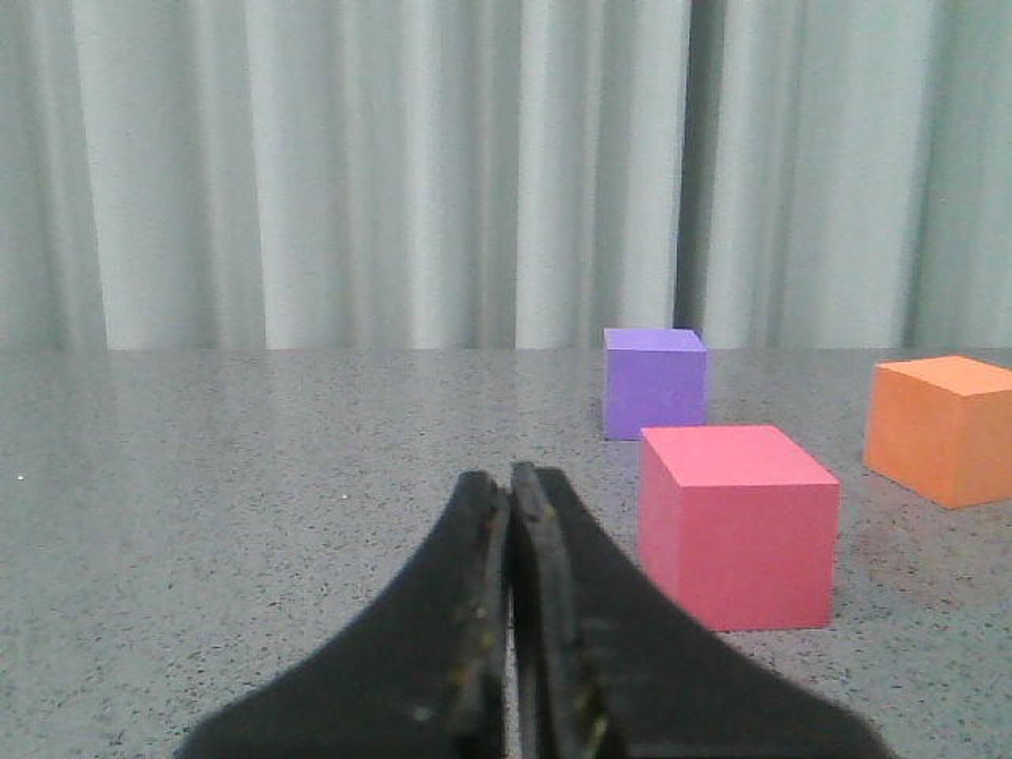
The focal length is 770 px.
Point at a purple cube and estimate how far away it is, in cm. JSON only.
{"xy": [655, 367], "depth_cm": 47.9}
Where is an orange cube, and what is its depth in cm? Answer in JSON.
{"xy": [940, 411], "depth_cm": 40.0}
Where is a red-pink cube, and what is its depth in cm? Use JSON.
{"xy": [736, 530], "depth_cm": 28.8}
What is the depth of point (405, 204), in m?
0.702
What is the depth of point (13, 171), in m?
0.692
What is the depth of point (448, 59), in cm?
66.9
